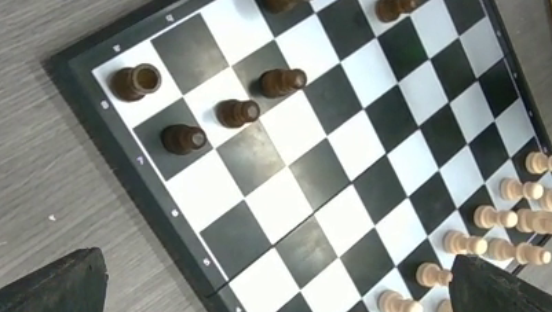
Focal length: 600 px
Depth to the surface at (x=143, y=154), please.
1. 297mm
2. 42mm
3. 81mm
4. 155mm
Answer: 1. 297mm
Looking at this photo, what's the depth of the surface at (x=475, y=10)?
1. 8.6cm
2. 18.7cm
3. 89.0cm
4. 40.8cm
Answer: 4. 40.8cm
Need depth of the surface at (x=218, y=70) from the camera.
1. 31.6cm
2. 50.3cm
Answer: 1. 31.6cm
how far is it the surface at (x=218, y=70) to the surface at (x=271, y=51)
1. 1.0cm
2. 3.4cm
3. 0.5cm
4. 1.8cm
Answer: 2. 3.4cm
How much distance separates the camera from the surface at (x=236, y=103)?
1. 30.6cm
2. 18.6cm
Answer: 1. 30.6cm
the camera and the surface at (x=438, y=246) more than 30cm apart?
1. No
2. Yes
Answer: 2. Yes
